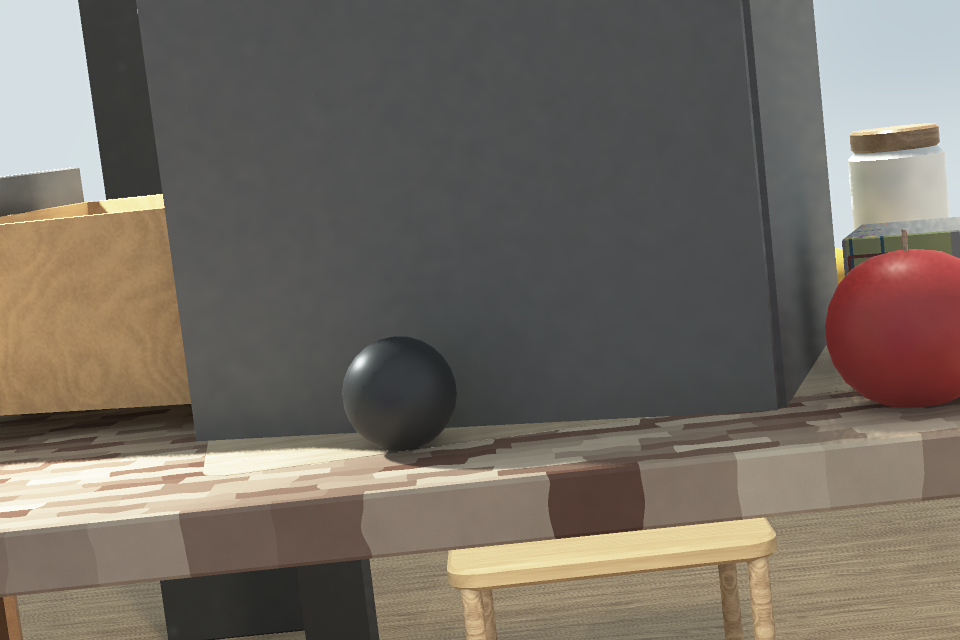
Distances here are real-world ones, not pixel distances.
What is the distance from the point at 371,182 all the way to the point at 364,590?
2201mm

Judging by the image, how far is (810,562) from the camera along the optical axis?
12.137 ft

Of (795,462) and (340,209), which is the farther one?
(340,209)

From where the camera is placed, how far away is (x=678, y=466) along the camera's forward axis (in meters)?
0.754

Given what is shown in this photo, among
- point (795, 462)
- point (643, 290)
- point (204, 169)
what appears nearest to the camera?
point (795, 462)

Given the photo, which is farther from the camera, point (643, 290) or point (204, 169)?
point (204, 169)

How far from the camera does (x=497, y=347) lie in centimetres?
88.1

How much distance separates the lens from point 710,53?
2.707 ft

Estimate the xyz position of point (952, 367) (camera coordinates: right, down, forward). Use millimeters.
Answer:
(215, 22, 777)

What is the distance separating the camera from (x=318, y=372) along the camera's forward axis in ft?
2.996

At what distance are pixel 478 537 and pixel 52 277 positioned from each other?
35.4 cm

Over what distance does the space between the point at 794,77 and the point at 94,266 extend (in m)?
0.413

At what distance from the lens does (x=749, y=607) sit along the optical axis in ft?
11.270

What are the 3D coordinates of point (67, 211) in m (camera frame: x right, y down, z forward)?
(-0.292, -0.077, 1.205)

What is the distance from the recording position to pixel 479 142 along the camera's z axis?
86.7 cm

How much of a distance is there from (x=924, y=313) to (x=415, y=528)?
25.0 cm

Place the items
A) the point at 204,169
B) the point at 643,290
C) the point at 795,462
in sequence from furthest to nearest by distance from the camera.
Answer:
the point at 204,169 > the point at 643,290 > the point at 795,462

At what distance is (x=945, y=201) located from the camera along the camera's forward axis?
120.5cm

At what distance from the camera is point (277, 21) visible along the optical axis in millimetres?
889

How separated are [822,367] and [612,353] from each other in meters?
0.150

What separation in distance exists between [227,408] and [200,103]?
166mm

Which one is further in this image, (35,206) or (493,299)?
(35,206)

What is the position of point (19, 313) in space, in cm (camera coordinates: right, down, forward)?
(-26.9, -0.4, 99.4)
